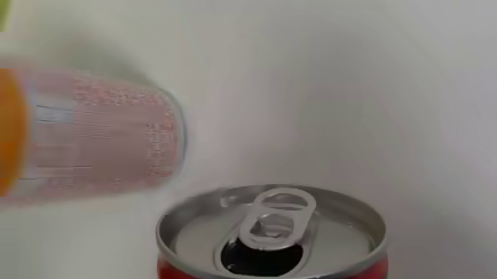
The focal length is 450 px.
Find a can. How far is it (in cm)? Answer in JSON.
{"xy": [50, 133], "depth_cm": 13.8}
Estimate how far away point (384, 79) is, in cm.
18.1
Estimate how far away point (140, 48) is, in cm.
22.7
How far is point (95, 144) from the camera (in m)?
0.155
